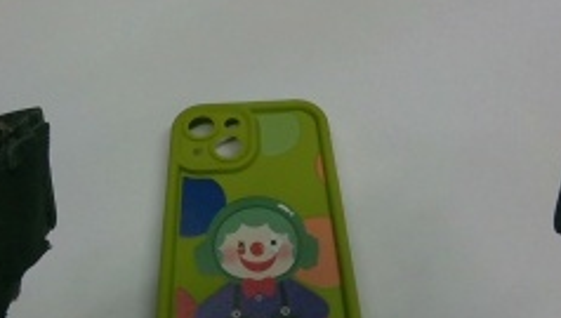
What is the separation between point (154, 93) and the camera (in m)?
0.272

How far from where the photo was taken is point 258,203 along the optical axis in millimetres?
221

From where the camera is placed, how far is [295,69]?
28.3 centimetres

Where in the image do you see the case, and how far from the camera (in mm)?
(258,262), 205 mm

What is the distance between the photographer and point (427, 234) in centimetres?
22.5

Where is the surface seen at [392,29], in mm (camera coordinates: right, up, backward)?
(66, 77, -302)

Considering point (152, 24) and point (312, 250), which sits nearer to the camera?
point (312, 250)

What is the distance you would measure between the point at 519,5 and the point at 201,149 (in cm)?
22.1

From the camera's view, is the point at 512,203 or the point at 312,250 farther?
the point at 512,203

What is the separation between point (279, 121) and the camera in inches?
9.73

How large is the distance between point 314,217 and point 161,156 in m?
0.082

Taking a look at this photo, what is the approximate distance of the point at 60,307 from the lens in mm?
205

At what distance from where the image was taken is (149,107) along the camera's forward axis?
26.6cm

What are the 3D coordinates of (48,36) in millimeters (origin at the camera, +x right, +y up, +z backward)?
(-141, 74, -298)

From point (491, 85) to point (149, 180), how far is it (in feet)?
0.605

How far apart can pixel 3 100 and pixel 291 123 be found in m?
0.158

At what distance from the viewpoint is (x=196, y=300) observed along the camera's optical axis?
0.197m

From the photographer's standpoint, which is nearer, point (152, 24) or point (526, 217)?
point (526, 217)
